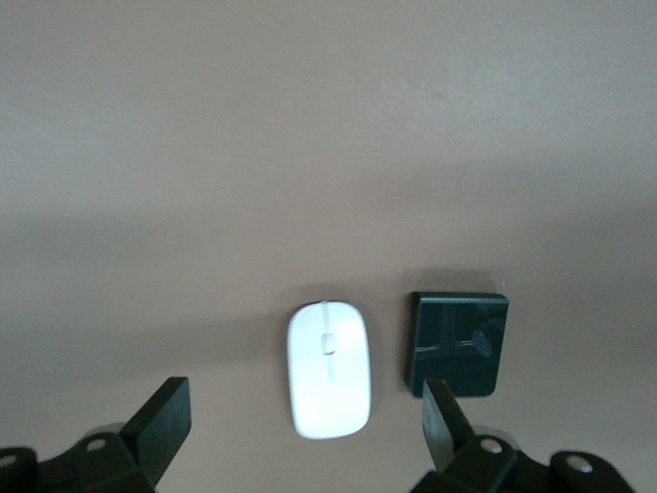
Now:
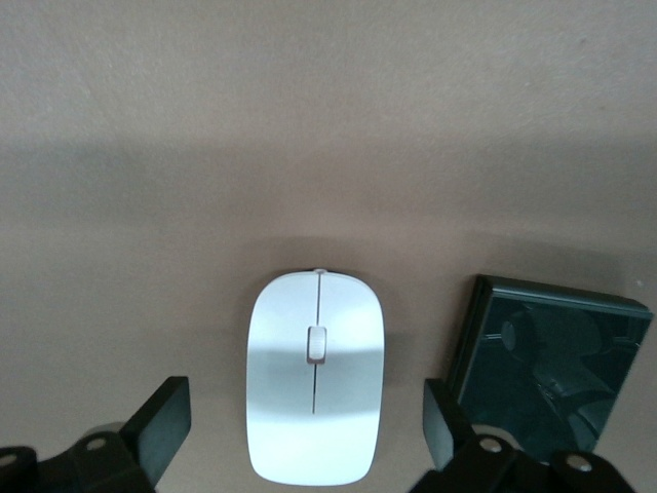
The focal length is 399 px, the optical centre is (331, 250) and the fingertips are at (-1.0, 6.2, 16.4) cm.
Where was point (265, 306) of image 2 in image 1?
[295, 326]
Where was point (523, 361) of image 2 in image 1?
[444, 340]
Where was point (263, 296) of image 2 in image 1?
[294, 320]
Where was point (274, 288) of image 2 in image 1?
[299, 315]
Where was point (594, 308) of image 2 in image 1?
[479, 302]
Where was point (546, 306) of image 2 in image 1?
[452, 305]
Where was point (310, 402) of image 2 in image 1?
[327, 378]
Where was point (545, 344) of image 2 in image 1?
[455, 328]
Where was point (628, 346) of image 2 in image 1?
[499, 324]
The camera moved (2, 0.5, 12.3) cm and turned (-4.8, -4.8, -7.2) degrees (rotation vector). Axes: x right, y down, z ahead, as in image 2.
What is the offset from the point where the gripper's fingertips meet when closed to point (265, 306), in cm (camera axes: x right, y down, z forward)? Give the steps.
In image 1: (295, 326)
Lens distortion: small
With the camera's turn undone = (295, 326) rotated by (4.8, 4.8, 7.2) degrees = (322, 289)
Disparity in x = 322 - 265 = 57 px
Pixels from centre = 322 - 331 = -9 px
Depth = (focal length · move right - pixels from centre · move ahead) / disparity = (399 · 2 - (-9) · 12.3) / 57 = (798 - (-110.7)) / 57 = 908.7 / 57 = 15.9 cm
Right of the camera = (x - centre x) · depth / focal length = (265 - 331) · 15.9 / 399 = -2.6 cm
Down from the camera = (y - centre y) · depth / focal length = (306 - 250) · 15.9 / 399 = 2.2 cm
Offset = (right, down, depth) - fingertips = (-2.6, 2.2, 15.9) - (-1.0, 6.2, 16.4) = (-1.6, -4.0, -0.5) cm
Between the fingers? no
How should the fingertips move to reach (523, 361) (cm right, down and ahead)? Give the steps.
In image 1: (444, 340)
Lens distortion: small
With the camera's turn undone = (444, 340) rotated by (4.8, 4.8, 7.2) degrees = (468, 323)
Disparity in x = 468 - 523 = -55 px
Pixels from centre = 468 - 331 = 137 px
Depth = (focal length · move right - pixels from centre · move ahead) / disparity = (399 · 2 - 137 · 12.3) / (-55) = (798 - 1685.1) / (-55) = -887.1 / (-55) = 16.1 cm
Right of the camera = (x - centre x) · depth / focal length = (523 - 331) · 16.1 / 399 = 7.7 cm
Down from the camera = (y - centre y) · depth / focal length = (361 - 250) · 16.1 / 399 = 4.5 cm
Offset = (right, down, depth) - fingertips = (7.7, 4.5, 16.1) - (-1.0, 6.2, 16.4) = (8.7, -1.7, -0.3) cm
Between the fingers? no
